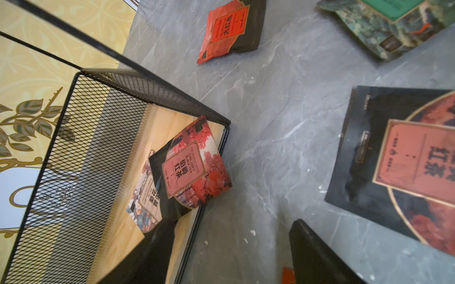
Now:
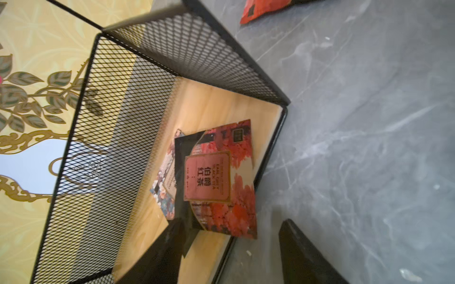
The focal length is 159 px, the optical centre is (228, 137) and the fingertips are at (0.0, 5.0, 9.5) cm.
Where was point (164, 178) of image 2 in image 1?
[139, 195]
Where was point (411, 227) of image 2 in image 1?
[298, 197]
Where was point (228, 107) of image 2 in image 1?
[189, 121]
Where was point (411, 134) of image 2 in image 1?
[296, 138]
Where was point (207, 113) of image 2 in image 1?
[173, 130]
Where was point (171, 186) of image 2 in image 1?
[146, 201]
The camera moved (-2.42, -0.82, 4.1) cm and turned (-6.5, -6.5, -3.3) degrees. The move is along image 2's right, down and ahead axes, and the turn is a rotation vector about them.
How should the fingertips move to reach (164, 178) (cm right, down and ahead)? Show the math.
In image 1: (139, 195)
Lens distortion: small
With the camera's turn undone = (139, 195) rotated by (6.5, 6.5, 3.3) degrees = (161, 169)
Parallax in y = 169 − 178 = -9 px, too small to triangulate
Depth by eye ≈ 18.0 cm
Right of the camera ≈ -7.3 cm
Down from the camera ≈ 4.3 cm
Offset = (right, down, depth) − fingertips = (-7.3, 4.3, 18.0) − (0.0, 5.0, 9.5) = (-7.3, -0.7, 8.5) cm
If I closed now, would that point be between the fingertips? no
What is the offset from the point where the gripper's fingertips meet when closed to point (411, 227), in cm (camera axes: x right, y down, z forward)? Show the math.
In image 1: (298, 197)
Lens distortion: small
With the camera's turn undone = (298, 197) rotated by (6.5, 6.5, 3.3) degrees = (314, 184)
Parallax in x = 314 − 411 = -97 px
Pixels from centre = 314 − 228 = 86 px
Depth = (focal length × move right − pixels from centre × move ahead) ÷ parallax = (159 × (-2.42) − 86 × 4.1) ÷ (-97) = (-384.78 − 352.6) ÷ (-97) = -737.38 ÷ (-97) = 7.6 cm
Right of the camera ≈ 8.8 cm
Down from the camera ≈ 4.1 cm
Offset = (right, down, depth) − fingertips = (8.8, 4.1, 7.6) − (0.0, 5.0, 9.5) = (8.8, -0.9, -1.9) cm
If I closed now, would that point be between the fingertips? no
